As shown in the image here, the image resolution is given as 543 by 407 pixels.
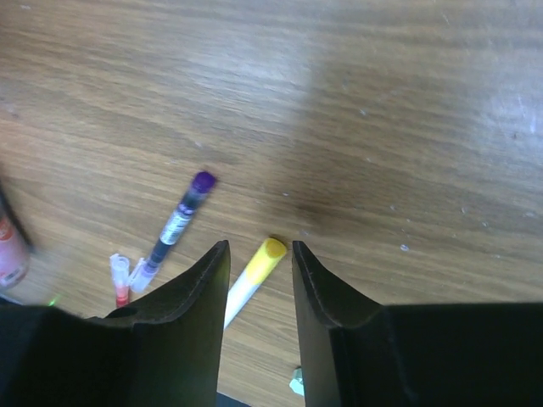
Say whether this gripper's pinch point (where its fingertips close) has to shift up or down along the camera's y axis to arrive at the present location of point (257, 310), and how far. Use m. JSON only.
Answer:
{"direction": "down", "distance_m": 0.051}

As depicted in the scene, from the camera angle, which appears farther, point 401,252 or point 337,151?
point 401,252

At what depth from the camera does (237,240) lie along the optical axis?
18.4cm

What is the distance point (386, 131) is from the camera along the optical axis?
0.116m

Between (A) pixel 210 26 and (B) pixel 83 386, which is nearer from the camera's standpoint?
(B) pixel 83 386

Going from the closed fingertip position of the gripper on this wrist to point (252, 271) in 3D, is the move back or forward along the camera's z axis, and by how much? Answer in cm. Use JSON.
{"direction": "forward", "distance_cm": 3.4}

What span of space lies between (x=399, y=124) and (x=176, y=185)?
112mm

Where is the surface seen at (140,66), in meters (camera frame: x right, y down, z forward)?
(-0.054, -0.057, 0.135)

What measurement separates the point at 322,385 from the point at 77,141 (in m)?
0.176

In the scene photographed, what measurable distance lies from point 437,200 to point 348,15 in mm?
73

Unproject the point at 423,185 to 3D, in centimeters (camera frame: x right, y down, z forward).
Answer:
(5.6, -0.7, 12.3)

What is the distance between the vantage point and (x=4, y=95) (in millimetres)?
177

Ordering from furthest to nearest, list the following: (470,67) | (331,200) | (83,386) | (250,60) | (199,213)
(199,213), (331,200), (250,60), (470,67), (83,386)

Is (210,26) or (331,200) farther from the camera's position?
(331,200)

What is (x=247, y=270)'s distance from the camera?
18.7cm

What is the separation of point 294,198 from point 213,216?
51mm

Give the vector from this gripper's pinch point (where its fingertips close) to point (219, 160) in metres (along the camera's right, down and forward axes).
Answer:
(-0.019, -0.040, 0.003)

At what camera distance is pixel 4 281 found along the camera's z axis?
26.8 cm

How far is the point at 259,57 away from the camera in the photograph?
115 mm

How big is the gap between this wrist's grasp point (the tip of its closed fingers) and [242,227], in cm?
2.9

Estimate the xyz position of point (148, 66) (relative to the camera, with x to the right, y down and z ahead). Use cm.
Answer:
(-5.1, -5.6, 13.3)

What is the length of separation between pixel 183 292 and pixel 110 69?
10.6cm

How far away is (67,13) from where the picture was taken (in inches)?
5.17

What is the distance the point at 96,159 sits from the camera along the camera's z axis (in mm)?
183

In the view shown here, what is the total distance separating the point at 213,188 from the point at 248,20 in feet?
0.260

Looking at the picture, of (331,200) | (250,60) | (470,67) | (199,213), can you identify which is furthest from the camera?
(199,213)

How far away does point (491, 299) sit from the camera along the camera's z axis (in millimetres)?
146
